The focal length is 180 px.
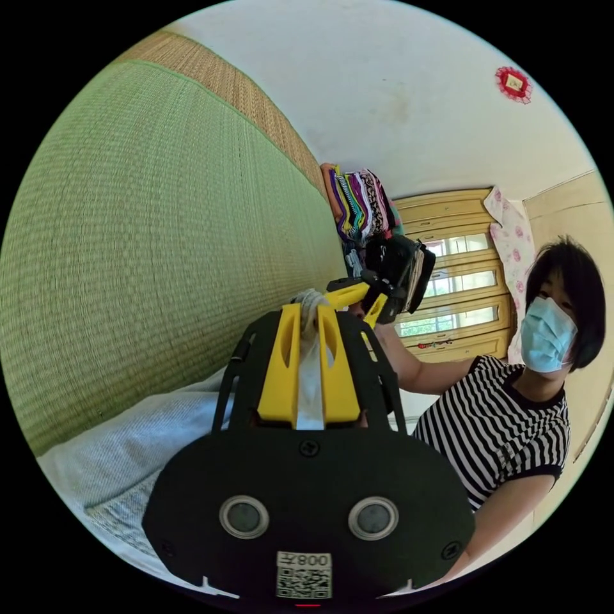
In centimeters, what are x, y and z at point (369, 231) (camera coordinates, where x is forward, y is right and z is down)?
(98.7, 35.4, -48.7)

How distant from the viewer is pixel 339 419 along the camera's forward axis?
2.41 inches

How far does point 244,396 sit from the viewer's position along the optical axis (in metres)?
0.066

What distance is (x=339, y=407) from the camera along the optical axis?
6.5 centimetres

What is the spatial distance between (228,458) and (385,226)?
3.823 feet

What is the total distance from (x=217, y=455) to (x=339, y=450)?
0.039 m

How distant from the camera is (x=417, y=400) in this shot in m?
1.767

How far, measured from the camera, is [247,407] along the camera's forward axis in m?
0.063

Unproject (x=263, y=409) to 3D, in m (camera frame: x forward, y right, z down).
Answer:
(0.063, -0.019, 0.037)

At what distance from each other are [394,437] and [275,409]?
4.5 centimetres

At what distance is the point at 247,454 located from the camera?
0.144 feet

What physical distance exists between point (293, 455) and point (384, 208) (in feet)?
3.937

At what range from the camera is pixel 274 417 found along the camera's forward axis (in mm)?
61

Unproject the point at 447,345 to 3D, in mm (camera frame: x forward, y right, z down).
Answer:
(1545, 1427, 338)

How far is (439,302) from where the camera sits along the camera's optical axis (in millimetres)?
1519

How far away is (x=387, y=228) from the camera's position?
3.191 ft
